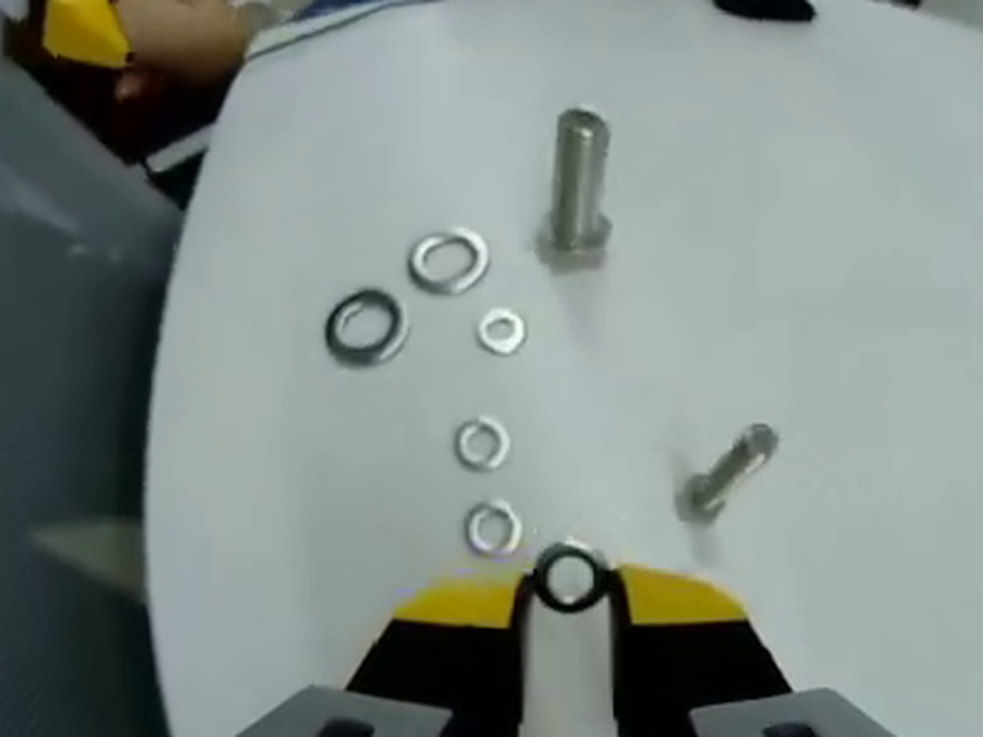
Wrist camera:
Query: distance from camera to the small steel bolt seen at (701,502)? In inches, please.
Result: 6.4
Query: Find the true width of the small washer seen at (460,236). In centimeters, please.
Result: 3.5
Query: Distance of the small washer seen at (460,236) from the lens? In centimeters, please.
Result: 23.4
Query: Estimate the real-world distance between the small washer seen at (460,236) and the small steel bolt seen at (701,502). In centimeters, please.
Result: 15.3
